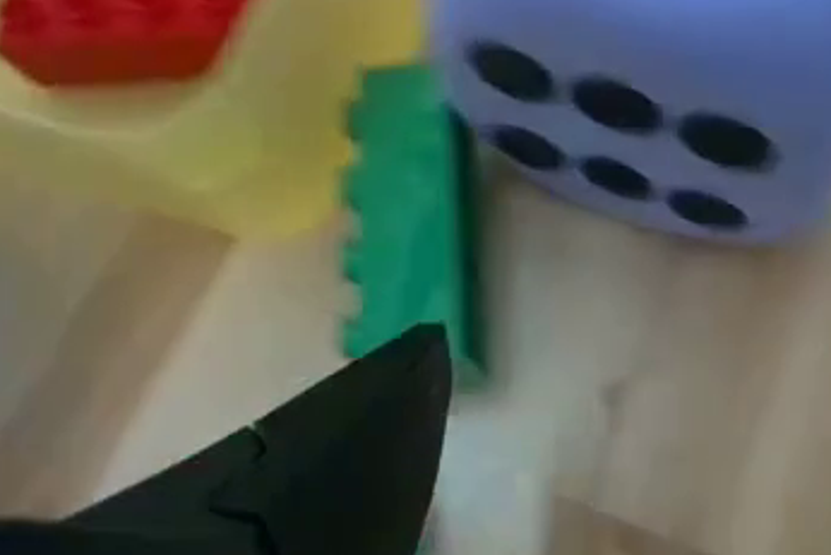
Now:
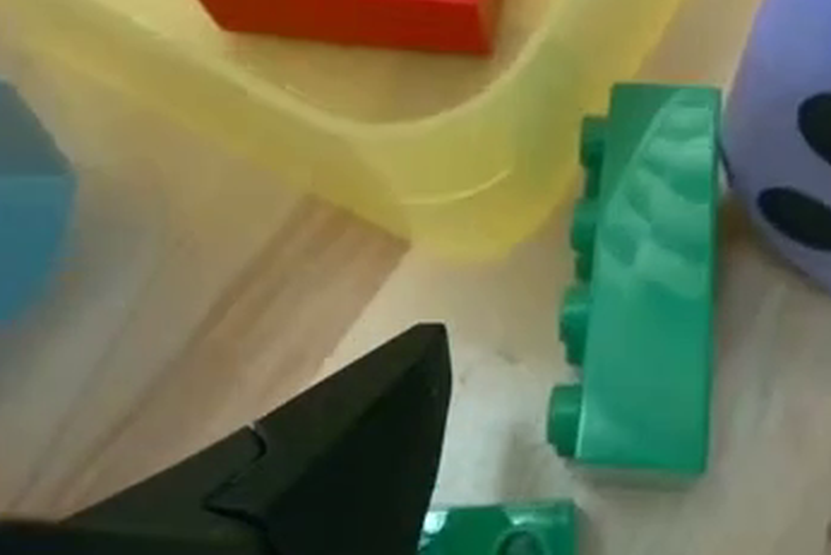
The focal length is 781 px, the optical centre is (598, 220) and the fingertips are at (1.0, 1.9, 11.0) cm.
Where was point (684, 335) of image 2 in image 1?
[441, 255]
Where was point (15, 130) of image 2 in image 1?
out of view
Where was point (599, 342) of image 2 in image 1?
[385, 279]
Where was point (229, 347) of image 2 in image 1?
[88, 353]
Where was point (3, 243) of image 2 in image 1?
out of view
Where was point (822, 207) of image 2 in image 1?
[534, 136]
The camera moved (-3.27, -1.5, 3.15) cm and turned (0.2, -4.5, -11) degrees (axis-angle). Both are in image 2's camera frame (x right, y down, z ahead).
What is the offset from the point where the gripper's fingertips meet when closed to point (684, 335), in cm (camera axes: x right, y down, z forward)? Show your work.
In image 1: (441, 255)
Lens distortion: small
With the camera's turn undone = (441, 255) rotated by (-0.2, 4.5, 11) degrees = (500, 233)
Disparity in x = 500 − 684 = -184 px
Pixels from centre = 500 − 598 = -98 px
Depth = (focal length × move right − pixels from centre × move ahead) / disparity = (781 × (-3.27) − (-98) × 3.15) / (-184) = (-2553.87 − (-308.7)) / (-184) = -2245.17 / (-184) = 12.2 cm
Right of the camera = (x − centre x) × depth / focal length = (684 − 598) × 12.2 / 781 = 1.3 cm
Down from the camera = (y − centre y) × depth / focal length = (335 − 220) × 12.2 / 781 = 1.8 cm
From the fingertips = (right, down, depth) − fingertips = (1.3, 1.8, 12.2) − (1.0, 1.9, 11.0) = (0.3, -0.1, 1.2) cm
Would the fingertips close on that exact spot? maybe
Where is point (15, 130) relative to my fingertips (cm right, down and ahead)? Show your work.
In image 1: out of view, so can't triangulate
Estimated depth ≈ 12.2 cm
Right of the camera = (x − centre x) × depth / focal length = (15 − 598) × 12.2 / 781 = -9.1 cm
Down from the camera = (y − centre y) × depth / focal length = (130 − 220) × 12.2 / 781 = -1.4 cm
From the fingertips = (right, down, depth) − fingertips = (-9.1, -1.4, 12.2) − (1.0, 1.9, 11.0) = (-10.1, -3.3, 1.2) cm
Would the fingertips close on that exact spot? no
